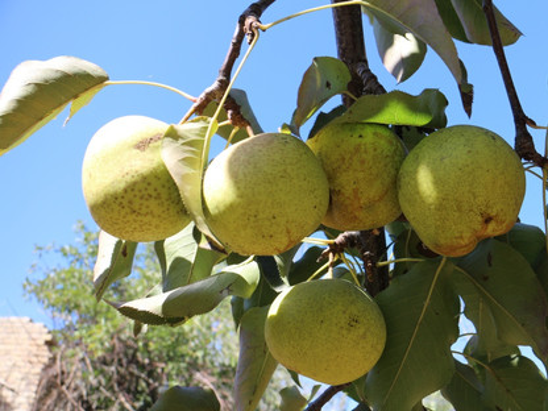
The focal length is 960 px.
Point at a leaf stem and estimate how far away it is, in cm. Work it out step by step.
Pixel: (152, 84)
Edge pixels: (107, 81), (196, 99)
Apparent size = sqrt((196 - 107)^2 + (99 - 81)^2) = 91 px
True size: about 5.2 cm
Distance from the camera = focal length * true size / apparent size = 960 * 5.2 / 91 = 54.9 cm
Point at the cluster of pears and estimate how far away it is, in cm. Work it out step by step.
Pixel: (304, 199)
Edge pixels: (87, 203), (514, 219)
Apparent size = sqrt((514 - 87)^2 + (219 - 203)^2) = 427 px
True size: about 22.4 cm
Distance from the camera = focal length * true size / apparent size = 960 * 22.4 / 427 = 50.4 cm
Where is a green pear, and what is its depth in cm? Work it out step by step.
Pixel: (461, 189)
Edge pixels: (419, 236), (503, 140)
Apparent size = sqrt((503 - 419)^2 + (236 - 140)^2) = 128 px
True size: about 6.6 cm
Distance from the camera = focal length * true size / apparent size = 960 * 6.6 / 128 = 49.5 cm
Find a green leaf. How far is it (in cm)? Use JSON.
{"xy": [412, 343], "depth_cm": 57.3}
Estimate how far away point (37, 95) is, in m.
0.53
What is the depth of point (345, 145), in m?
0.52
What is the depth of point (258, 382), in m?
0.63
